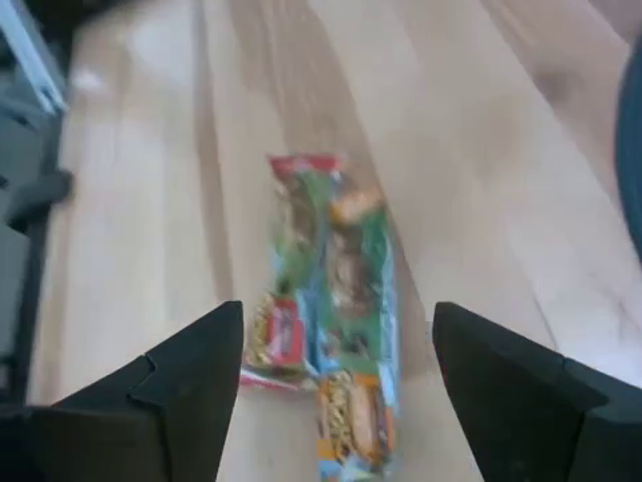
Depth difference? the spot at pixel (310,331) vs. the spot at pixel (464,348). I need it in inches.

3.7 in

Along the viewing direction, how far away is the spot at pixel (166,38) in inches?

14.2 in

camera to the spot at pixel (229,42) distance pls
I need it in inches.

12.9 in

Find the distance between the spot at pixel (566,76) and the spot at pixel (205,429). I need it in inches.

9.1 in

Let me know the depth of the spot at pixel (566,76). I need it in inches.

8.6 in

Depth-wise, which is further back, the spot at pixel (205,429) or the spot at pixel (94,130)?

The spot at pixel (94,130)

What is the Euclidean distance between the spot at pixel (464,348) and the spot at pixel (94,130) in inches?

13.5 in

